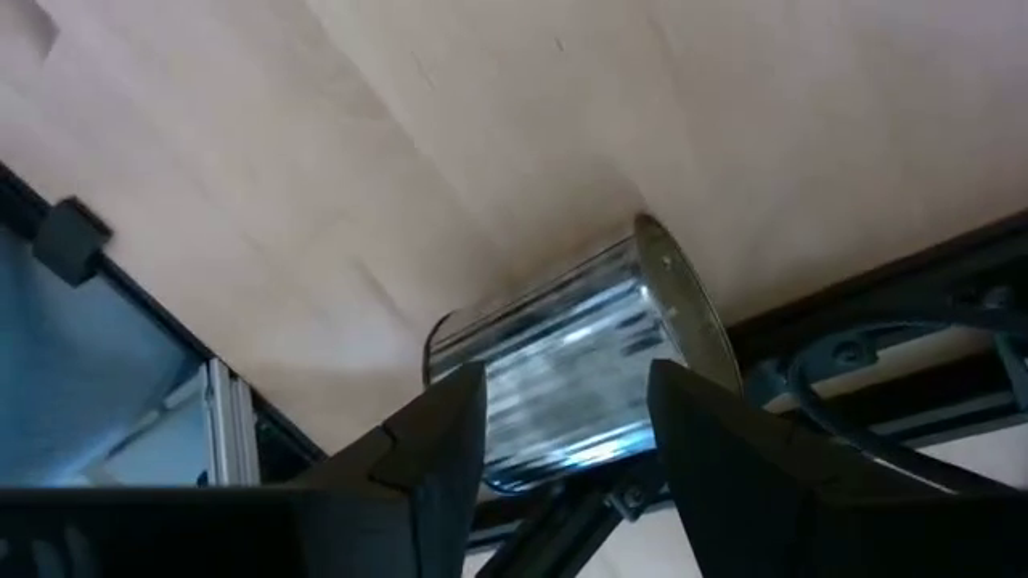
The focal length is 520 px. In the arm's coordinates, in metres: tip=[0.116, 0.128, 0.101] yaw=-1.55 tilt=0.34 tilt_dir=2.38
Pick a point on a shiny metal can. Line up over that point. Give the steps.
Shiny metal can: at (562, 379)
Going straight down, the gripper lands at: (603, 232)
Error right in the picture ~ -0.006 m
Error up in the picture ~ -0.038 m
Picture right, in the arm's axes = (cos(yaw), sin(yaw)) = (cos(-1.55), sin(-1.55)) = (0.021, -1.000)
Picture up, in the arm's axes = (-sin(yaw), cos(yaw)) = (1.000, 0.021)
Move = error right * picture right + error up * picture up = -0.006 * (0.021, -1.000) + (-0.038) * (1.000, 0.021) = (-0.038, 0.005) m
New position = tip + move = (0.116, 0.128) + (-0.038, 0.005) = (0.078, 0.133) m
Length of the move = sqrt((-0.038)**2 + 0.005**2) = 0.038 m
Already lined up (within 0.02 m)? 0.038 >= 0.02, so no
